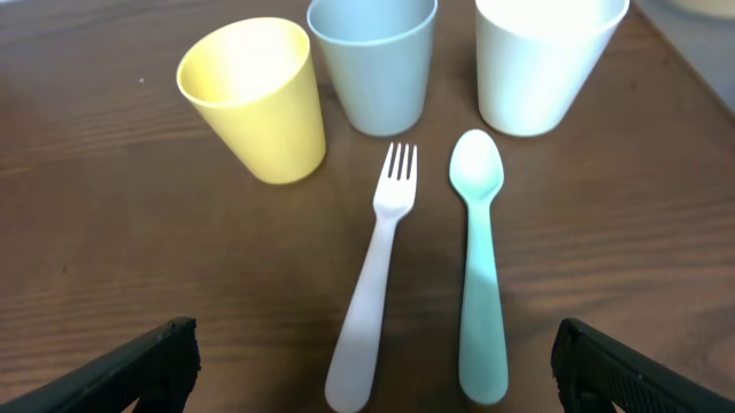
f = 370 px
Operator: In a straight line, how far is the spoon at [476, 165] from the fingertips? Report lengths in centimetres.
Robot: 17.3
